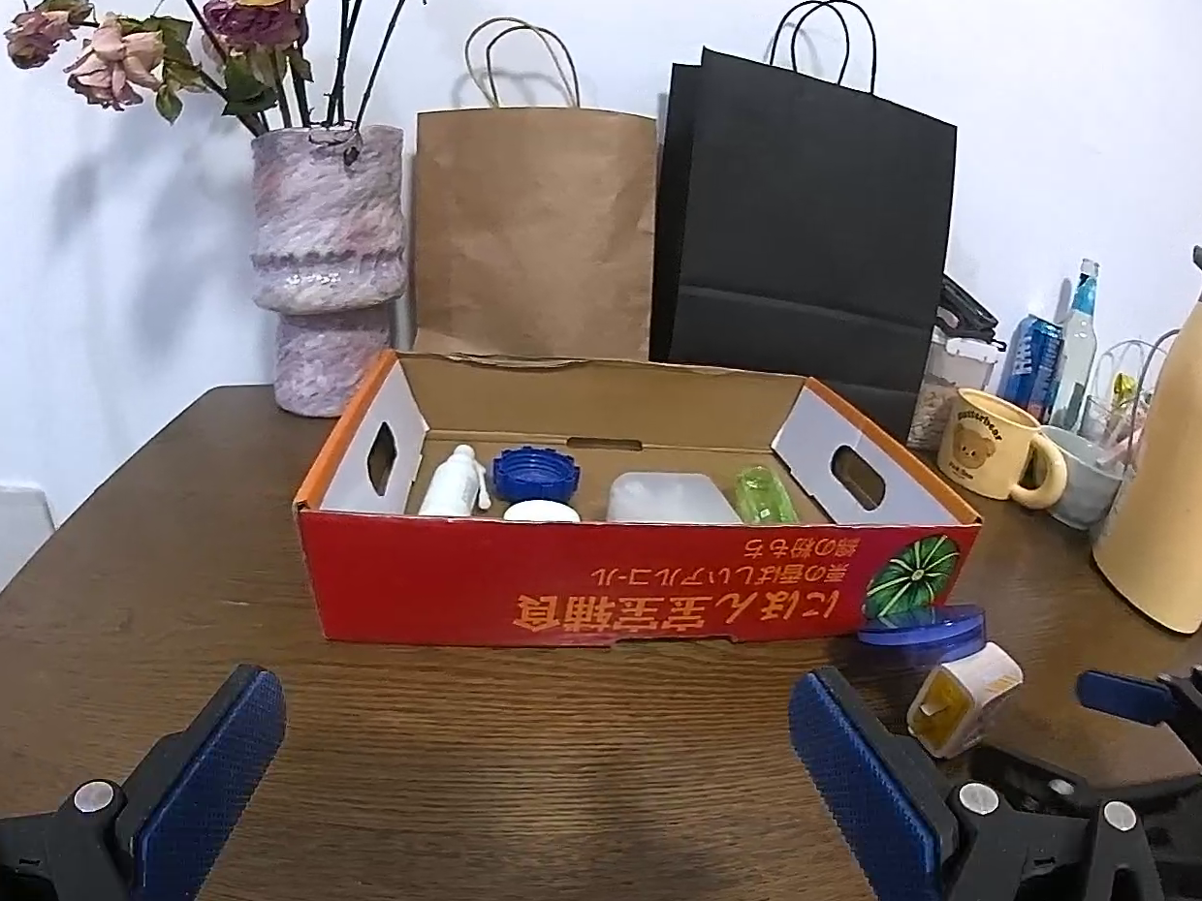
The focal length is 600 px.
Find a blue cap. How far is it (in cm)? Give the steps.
Location: (525, 472)
Edges: (491, 474), (579, 474)
Apparent span = 579 - 491 = 88 px
True span ≈ 5.3 cm
Depth = focal length × true span / apparent span = 600 × 5.3 / 88 = 36.1 cm
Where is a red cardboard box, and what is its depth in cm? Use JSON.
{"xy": [886, 533], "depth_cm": 23.6}
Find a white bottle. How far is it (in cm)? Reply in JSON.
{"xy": [455, 485], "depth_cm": 33.1}
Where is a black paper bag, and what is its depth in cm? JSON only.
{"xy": [806, 197], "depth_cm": 39.6}
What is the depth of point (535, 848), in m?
0.173
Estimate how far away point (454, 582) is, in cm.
23.5
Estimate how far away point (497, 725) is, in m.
0.222
